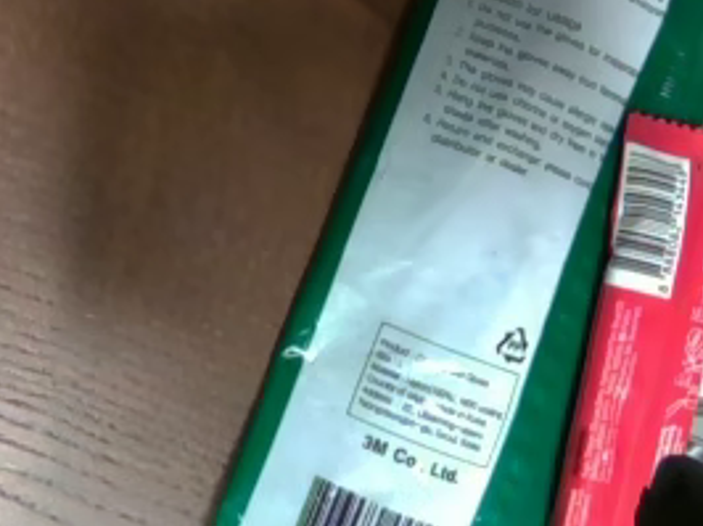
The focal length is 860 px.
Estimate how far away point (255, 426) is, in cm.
19.6
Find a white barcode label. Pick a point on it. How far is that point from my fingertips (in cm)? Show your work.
Where the fingertips would meet: pixel (263, 503), depth: about 9.5 cm
White barcode label: pixel (654, 181), depth: about 19.4 cm
Forward = object depth - fingertip depth = 19.4 - 9.5 = 9.9 cm
Right of the fingertips: about 8.8 cm
Down from the fingertips: about -3.8 cm
Total distance = sqrt(forward^2 + right^2 + down^2) = sqrt(9.9^2 + 8.8^2 + (-3.8)^2) = 13.8 cm
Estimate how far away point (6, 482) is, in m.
0.193
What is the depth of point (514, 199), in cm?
19.3
